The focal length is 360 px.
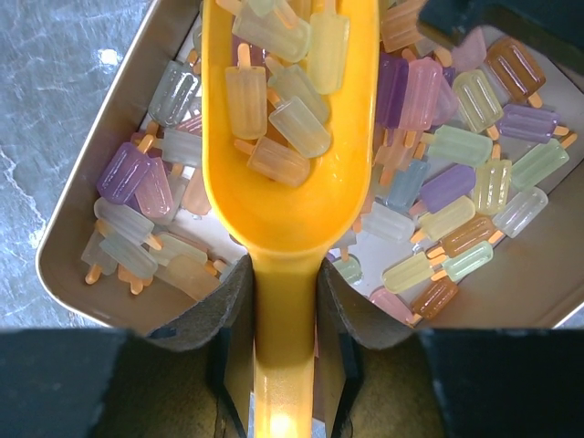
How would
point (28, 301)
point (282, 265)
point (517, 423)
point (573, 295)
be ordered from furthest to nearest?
point (28, 301), point (573, 295), point (282, 265), point (517, 423)

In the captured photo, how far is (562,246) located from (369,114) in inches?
5.40

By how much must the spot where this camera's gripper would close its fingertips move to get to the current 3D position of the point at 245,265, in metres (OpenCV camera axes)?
(-0.015, -0.004, -0.019)

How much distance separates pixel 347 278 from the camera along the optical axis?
205 millimetres

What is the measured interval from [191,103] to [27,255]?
11.7 cm

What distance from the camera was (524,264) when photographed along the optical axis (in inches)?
7.55

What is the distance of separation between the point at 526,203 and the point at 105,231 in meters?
0.23

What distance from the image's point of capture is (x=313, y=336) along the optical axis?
0.428ft

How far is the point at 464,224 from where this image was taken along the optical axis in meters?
0.20

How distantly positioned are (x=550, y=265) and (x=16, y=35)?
277 mm

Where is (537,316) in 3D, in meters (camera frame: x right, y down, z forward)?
(0.119, 0.046, 0.170)

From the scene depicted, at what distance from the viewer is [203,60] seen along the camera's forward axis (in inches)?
4.78

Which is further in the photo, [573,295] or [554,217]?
[554,217]

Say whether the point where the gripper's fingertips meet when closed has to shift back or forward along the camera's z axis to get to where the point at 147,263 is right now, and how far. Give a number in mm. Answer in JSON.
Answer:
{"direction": "forward", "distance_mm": 30}

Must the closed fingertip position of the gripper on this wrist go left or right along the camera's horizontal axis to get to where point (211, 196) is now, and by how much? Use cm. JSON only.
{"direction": "left", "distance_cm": 2.5}

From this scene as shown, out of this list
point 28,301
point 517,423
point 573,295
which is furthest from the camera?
point 28,301

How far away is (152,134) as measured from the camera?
0.17m

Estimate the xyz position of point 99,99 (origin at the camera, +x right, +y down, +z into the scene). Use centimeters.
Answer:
(-9.1, -5.8, 16.9)

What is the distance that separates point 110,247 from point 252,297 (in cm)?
9.8

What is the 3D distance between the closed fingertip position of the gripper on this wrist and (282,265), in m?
0.03

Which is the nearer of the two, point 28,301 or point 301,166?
point 301,166

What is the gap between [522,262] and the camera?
19.4cm

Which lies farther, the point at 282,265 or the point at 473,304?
the point at 473,304

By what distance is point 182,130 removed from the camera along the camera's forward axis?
17.6 centimetres

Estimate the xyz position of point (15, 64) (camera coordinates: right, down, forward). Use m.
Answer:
(-0.125, -0.071, 0.161)

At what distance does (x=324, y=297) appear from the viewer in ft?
0.35

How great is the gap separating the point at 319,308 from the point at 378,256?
96mm
